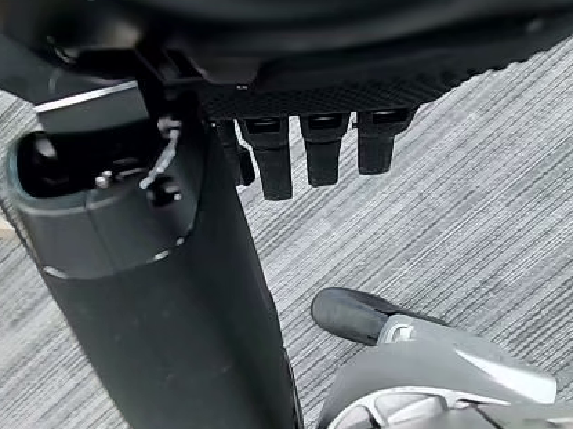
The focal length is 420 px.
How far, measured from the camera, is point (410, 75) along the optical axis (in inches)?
2.42

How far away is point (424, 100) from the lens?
81 millimetres

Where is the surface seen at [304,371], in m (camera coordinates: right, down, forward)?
(0.024, 0.219, 0.580)

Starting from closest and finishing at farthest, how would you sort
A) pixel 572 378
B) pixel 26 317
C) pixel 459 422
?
pixel 459 422, pixel 572 378, pixel 26 317

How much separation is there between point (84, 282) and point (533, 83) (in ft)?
2.094

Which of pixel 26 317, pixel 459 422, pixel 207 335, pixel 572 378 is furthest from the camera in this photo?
pixel 26 317

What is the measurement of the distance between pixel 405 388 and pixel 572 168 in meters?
0.542

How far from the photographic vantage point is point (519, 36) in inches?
2.09

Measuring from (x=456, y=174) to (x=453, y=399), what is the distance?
1.597ft

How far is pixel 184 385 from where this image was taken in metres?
0.067

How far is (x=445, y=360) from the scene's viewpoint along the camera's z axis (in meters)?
0.161

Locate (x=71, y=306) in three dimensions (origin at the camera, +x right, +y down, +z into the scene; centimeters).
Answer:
(-3.1, 1.3, 5.9)

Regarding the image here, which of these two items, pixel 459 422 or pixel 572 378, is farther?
pixel 572 378

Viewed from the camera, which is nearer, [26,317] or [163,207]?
[163,207]

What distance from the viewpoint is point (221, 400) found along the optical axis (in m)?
0.072

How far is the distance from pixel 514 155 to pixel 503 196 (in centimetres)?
5.5

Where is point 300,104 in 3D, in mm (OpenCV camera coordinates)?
(2, -20, 75)

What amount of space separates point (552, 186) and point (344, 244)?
10.63 inches

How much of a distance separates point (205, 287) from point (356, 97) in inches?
1.63

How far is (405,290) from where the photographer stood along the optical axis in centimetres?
56.8

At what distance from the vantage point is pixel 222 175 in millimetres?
65

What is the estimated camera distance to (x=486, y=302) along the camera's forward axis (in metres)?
0.554

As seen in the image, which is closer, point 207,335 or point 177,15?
point 177,15
